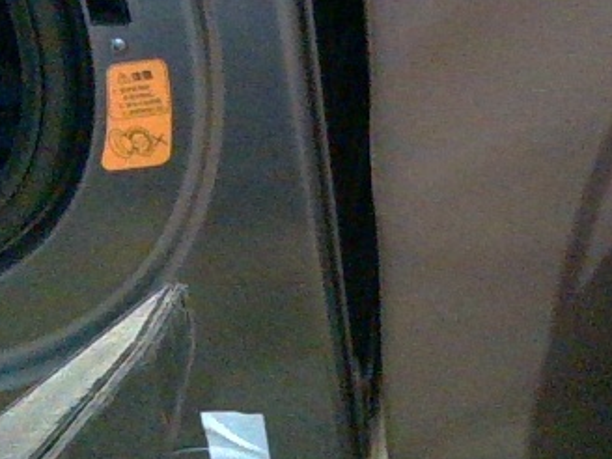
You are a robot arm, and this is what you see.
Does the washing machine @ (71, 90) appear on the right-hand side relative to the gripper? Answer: no
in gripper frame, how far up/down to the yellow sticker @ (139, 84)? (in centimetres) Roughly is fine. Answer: down by 9
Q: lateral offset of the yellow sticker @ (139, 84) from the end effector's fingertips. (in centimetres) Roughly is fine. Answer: left by 15
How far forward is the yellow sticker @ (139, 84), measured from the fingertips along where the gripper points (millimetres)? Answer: 249
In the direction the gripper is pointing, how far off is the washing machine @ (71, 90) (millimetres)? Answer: 251
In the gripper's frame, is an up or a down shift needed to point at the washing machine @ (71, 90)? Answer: down
